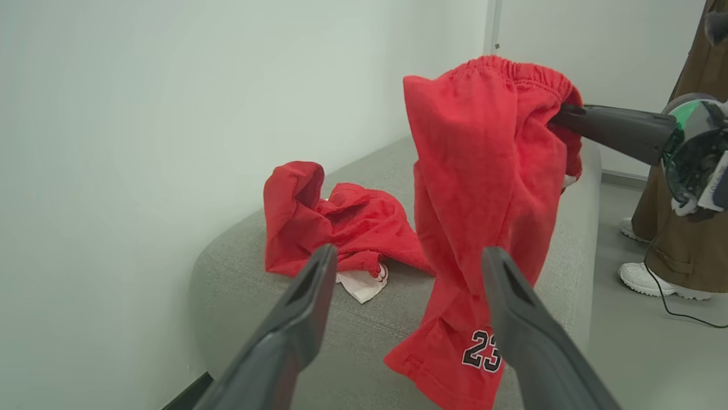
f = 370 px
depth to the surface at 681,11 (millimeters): 1203
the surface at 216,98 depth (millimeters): 604
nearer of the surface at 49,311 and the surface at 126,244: surface at 49,311
